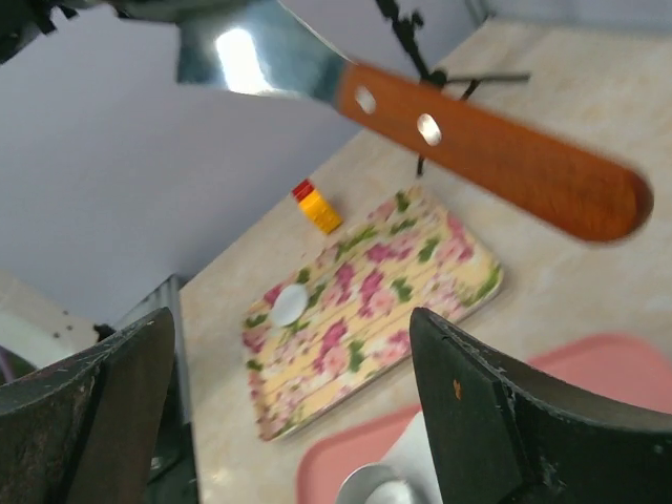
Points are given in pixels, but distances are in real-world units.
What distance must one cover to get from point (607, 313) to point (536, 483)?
34.5 centimetres

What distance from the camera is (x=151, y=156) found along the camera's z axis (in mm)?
735

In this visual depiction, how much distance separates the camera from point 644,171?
42.5 centimetres

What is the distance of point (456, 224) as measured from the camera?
1.627 feet

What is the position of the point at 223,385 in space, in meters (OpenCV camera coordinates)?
(-0.146, 0.172, 0.574)

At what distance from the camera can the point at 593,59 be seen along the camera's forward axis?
55.7 cm

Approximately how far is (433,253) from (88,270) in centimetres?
62.7

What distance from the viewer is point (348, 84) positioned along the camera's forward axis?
0.180 m

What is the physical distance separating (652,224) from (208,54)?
372mm

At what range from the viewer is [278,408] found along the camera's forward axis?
0.491 m

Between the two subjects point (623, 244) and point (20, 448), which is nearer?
point (20, 448)

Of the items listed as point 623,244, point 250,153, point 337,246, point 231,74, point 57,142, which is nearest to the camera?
point 231,74

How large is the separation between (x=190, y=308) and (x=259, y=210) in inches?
8.87

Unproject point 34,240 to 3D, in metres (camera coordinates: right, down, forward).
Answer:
(-0.514, -0.019, 0.734)

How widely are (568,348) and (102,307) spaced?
0.788 meters

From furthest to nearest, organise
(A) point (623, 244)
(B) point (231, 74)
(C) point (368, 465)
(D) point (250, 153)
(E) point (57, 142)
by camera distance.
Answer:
1. (D) point (250, 153)
2. (E) point (57, 142)
3. (A) point (623, 244)
4. (C) point (368, 465)
5. (B) point (231, 74)

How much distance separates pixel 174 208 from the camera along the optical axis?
0.792 m

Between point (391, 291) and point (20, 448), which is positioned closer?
point (20, 448)

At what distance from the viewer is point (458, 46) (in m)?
0.769

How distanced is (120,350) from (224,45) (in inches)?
7.20

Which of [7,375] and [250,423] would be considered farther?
[7,375]

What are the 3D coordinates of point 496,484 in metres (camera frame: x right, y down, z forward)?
(0.029, 0.042, 0.083)

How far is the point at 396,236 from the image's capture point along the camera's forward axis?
55.5 cm
